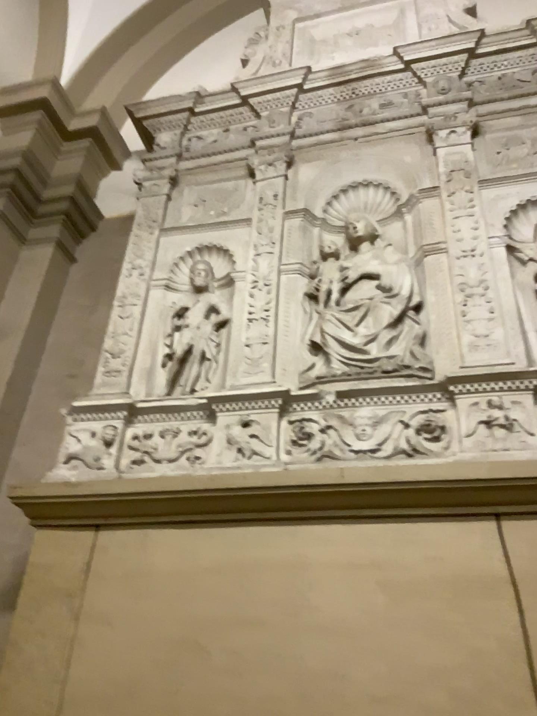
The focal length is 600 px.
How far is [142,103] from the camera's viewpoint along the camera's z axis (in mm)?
3176

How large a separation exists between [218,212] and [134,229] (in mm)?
388

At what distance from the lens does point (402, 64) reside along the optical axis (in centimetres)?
281

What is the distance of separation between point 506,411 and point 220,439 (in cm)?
90

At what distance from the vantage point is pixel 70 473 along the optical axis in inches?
78.7

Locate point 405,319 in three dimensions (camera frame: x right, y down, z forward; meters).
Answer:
(0.48, -0.13, 2.12)

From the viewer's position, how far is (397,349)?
80.7 inches

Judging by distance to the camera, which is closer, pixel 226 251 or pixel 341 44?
pixel 226 251

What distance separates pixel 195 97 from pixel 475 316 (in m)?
1.92

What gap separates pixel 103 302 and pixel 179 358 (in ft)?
2.30

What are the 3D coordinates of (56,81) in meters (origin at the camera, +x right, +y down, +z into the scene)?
(-1.20, -1.55, 3.38)

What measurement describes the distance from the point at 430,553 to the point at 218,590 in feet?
1.97

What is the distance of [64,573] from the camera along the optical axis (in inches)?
72.6

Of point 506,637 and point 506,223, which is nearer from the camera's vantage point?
point 506,637

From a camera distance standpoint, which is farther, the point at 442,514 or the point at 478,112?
the point at 478,112

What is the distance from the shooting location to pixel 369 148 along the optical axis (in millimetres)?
2697

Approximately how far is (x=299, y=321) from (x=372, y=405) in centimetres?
47

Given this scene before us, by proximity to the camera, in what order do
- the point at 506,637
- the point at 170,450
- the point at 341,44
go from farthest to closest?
1. the point at 341,44
2. the point at 170,450
3. the point at 506,637

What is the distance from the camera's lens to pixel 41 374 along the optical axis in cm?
262

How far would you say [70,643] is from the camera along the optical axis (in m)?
1.73

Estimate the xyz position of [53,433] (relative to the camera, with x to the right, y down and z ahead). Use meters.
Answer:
(-0.89, 0.32, 2.46)

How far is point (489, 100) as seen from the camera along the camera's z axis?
262cm

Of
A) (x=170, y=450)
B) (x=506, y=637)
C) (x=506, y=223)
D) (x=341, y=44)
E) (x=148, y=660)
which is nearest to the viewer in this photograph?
(x=506, y=637)
